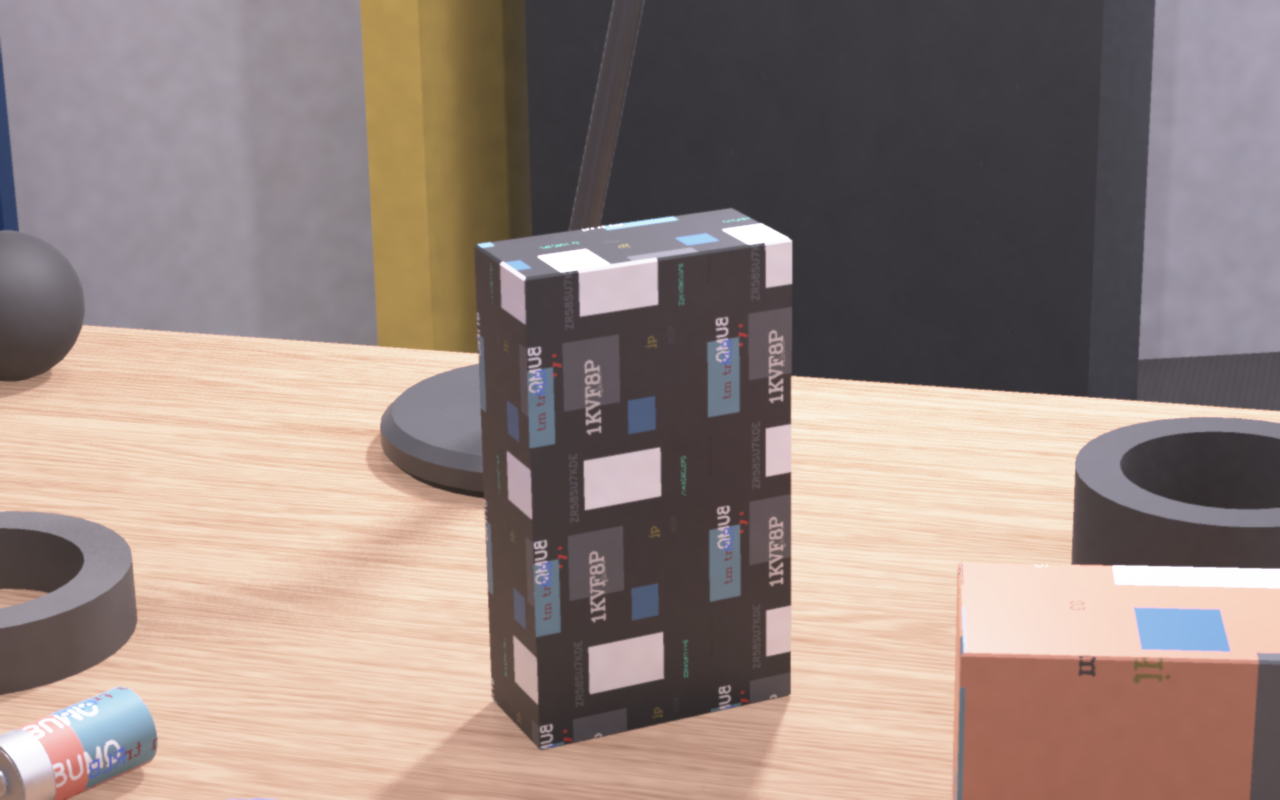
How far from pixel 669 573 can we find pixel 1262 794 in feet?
0.67

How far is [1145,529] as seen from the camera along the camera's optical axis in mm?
913

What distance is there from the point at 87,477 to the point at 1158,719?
50.9 cm

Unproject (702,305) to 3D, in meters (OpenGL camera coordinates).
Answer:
(0.019, 0.029, -0.834)

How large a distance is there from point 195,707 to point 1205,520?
34.1 cm

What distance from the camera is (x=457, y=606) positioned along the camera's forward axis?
967 millimetres

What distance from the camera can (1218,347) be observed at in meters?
3.65

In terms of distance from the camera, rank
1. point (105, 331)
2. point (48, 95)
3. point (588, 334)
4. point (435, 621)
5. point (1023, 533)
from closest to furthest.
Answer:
1. point (588, 334)
2. point (435, 621)
3. point (1023, 533)
4. point (105, 331)
5. point (48, 95)

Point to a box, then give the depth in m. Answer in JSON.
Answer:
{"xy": [636, 472], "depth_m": 0.842}

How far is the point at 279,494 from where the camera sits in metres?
1.07

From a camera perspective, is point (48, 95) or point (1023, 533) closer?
point (1023, 533)

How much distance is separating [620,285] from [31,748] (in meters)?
0.23

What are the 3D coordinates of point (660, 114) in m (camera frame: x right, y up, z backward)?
(0.019, 0.267, -2.538)

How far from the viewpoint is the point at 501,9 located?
107.26 inches

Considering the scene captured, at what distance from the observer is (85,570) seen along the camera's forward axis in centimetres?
94.2

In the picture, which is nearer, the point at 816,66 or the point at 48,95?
the point at 816,66

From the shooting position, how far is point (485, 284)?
2.747ft

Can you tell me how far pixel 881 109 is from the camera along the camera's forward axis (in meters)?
2.48
